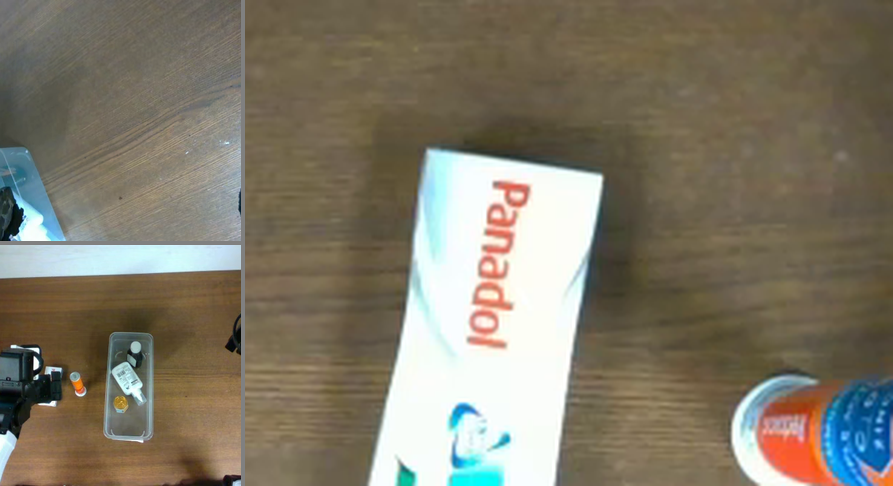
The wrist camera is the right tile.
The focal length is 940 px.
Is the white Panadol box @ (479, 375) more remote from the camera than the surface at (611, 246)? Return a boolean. false
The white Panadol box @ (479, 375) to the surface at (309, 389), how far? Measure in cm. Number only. 6.1
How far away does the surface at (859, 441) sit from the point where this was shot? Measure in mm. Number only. 193
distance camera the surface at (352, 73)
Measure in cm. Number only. 29.9
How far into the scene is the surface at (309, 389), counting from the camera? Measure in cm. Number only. 27.6
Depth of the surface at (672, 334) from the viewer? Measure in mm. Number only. 286
